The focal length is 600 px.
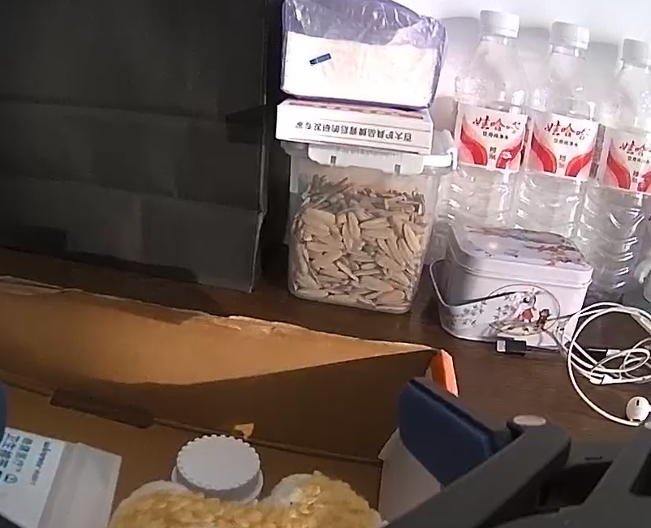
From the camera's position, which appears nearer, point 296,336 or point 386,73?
point 296,336

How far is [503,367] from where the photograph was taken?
39.5 centimetres

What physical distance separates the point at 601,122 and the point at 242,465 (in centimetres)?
39.0

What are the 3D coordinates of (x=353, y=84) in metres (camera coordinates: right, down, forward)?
(0.020, -0.113, 0.373)

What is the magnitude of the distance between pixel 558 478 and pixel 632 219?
0.45 m

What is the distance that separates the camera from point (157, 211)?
44.6 cm

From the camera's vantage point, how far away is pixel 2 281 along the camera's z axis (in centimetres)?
27.6

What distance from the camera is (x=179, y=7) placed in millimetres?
392

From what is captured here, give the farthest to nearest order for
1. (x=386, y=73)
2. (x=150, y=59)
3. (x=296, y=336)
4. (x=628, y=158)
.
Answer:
(x=628, y=158), (x=150, y=59), (x=386, y=73), (x=296, y=336)

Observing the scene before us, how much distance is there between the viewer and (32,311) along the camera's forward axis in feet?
0.92

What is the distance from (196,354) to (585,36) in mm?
390

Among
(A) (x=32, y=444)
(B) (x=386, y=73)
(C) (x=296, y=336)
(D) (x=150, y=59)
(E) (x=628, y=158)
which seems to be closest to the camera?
(A) (x=32, y=444)

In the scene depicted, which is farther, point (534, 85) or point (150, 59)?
point (534, 85)

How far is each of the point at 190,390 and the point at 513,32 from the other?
14.22 inches

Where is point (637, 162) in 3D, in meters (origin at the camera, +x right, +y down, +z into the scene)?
(0.261, -0.078, 0.446)

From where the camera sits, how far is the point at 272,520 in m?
0.18

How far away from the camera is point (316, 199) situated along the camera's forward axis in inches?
16.54

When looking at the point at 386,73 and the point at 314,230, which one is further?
the point at 314,230

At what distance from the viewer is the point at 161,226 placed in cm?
45.0

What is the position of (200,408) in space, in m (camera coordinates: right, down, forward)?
(-0.061, 0.073, 0.292)

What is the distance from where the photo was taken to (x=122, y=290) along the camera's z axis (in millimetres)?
433

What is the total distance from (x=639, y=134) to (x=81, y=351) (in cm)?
44.0

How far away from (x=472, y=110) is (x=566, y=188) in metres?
0.10
